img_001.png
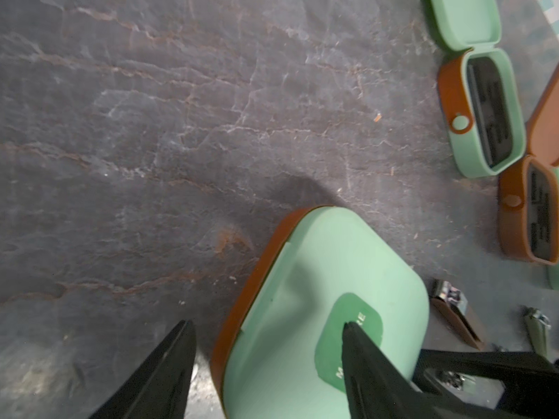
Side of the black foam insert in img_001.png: right.
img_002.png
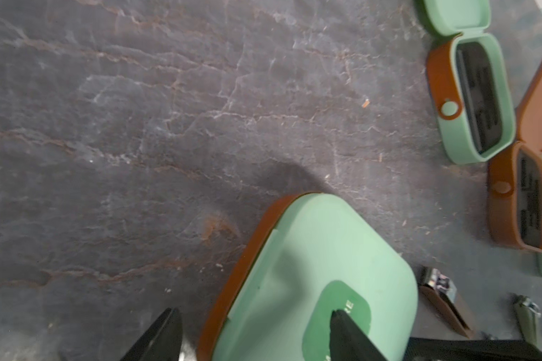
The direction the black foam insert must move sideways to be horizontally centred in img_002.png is left.
